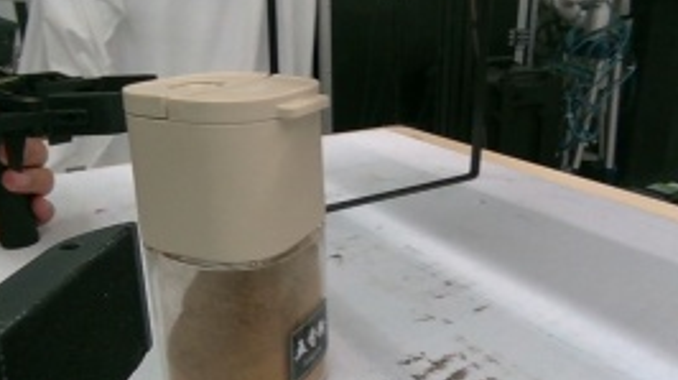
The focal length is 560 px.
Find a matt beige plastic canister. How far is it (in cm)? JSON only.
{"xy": [223, 126], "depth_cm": 16.4}
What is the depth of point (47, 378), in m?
0.067
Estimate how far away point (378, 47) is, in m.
2.076
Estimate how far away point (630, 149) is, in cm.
229.7
